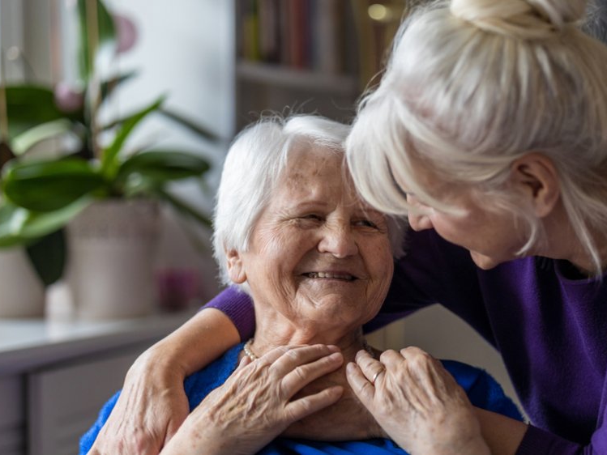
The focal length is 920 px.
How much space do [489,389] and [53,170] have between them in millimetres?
1064

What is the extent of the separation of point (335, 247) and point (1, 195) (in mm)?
1085

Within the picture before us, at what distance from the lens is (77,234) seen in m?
2.04

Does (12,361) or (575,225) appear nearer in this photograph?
(575,225)

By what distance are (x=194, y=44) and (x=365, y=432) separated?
1.49m

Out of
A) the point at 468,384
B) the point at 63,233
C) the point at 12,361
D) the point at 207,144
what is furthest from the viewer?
the point at 207,144

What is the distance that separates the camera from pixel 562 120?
0.93 meters

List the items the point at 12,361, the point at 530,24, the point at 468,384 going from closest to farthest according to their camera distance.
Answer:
the point at 530,24 → the point at 468,384 → the point at 12,361

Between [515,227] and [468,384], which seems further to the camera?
[468,384]

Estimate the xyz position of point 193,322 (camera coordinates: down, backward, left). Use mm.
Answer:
(141, -1372, 162)

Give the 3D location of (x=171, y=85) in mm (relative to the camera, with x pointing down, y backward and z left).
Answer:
(-379, -2486, 350)

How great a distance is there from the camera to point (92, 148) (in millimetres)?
2169

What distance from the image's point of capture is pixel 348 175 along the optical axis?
1244 mm

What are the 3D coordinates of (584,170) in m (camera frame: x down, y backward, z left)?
(-0.06, -0.97, -0.30)

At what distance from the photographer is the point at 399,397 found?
3.52 ft

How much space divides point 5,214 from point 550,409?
123 cm

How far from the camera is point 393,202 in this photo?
103cm

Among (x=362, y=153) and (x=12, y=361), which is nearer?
(x=362, y=153)

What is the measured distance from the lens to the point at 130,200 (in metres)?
2.07

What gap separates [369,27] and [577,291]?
1.78 metres

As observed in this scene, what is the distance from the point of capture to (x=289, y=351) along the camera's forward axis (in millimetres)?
1192

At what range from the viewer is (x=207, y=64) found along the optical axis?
2405 millimetres

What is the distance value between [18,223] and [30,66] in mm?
618
